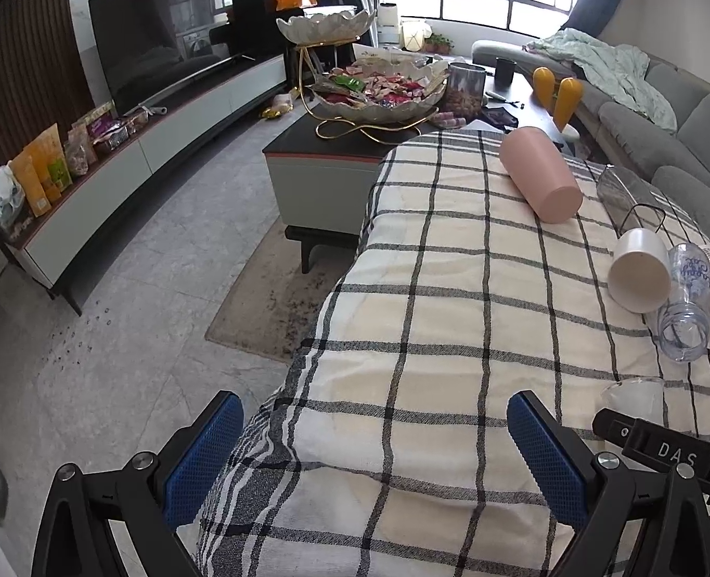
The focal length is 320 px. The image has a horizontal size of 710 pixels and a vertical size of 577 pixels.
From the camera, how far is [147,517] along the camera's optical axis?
43 millimetres

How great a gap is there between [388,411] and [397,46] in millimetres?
4724

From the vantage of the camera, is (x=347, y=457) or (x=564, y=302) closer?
(x=347, y=457)

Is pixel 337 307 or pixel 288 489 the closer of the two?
pixel 288 489

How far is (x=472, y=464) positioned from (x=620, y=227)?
340 mm

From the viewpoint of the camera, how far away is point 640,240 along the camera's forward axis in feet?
0.663

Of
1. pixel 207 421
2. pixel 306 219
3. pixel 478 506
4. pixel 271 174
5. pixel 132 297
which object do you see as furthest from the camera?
pixel 132 297

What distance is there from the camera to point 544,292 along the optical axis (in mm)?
244

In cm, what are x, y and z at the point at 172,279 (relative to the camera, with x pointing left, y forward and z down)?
(62.6, 96.8, -3.6)

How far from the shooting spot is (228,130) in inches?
68.04

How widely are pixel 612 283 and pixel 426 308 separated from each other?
187 mm

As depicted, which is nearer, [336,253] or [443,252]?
[443,252]

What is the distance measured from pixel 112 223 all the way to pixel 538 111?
161.7 cm

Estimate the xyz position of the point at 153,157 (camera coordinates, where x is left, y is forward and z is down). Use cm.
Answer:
(88.7, 110.6, -57.8)

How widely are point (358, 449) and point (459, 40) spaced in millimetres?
4767

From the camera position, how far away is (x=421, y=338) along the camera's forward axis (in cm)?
22.5

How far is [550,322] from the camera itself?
0.736 ft

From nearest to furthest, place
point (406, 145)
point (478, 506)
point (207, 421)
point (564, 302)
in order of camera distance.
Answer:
point (207, 421)
point (478, 506)
point (564, 302)
point (406, 145)

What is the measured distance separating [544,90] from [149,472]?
58.31 inches

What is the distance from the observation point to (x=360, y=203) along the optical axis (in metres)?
0.651

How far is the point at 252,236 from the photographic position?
106.6cm

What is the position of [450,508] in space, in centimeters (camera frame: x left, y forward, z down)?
(-5.4, 14.8, 12.8)

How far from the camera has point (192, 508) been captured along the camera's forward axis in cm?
6.2
